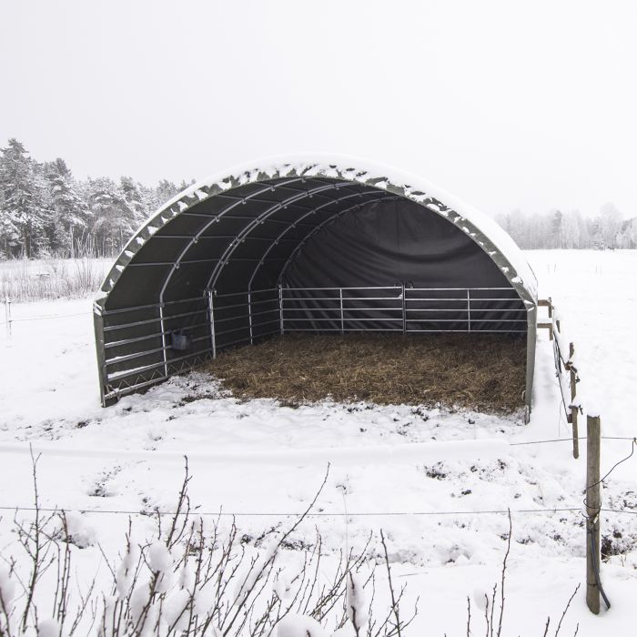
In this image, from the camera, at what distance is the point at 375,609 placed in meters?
2.96

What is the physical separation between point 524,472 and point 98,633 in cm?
423

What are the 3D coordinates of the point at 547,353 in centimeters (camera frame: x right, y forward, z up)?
(403, 956, -62)

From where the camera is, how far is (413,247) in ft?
36.6

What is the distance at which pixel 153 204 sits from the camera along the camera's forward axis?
5553cm

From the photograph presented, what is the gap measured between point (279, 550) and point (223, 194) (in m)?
4.82

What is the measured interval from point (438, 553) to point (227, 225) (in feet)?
20.2

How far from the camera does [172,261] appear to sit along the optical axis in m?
8.09

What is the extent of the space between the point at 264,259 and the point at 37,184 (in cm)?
3377

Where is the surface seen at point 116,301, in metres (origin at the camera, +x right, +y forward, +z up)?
(-2.76, 7.45, 0.23)

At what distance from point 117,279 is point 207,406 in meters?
2.01

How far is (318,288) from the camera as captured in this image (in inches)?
455

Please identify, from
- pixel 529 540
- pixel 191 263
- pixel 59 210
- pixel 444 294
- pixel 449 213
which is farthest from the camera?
pixel 59 210

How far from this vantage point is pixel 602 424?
5.73 m

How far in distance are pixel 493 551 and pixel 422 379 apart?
4.08 meters

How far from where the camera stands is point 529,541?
3.76 m

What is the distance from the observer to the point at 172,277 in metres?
8.41

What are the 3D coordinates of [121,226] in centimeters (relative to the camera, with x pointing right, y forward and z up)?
(-1538, 4241, 721)

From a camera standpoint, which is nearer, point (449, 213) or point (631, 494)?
point (631, 494)

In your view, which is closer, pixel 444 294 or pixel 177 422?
pixel 177 422

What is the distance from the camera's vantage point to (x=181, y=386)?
8164mm

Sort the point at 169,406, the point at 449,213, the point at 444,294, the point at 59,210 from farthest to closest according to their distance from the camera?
the point at 59,210 > the point at 444,294 > the point at 169,406 > the point at 449,213

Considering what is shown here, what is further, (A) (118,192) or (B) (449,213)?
(A) (118,192)
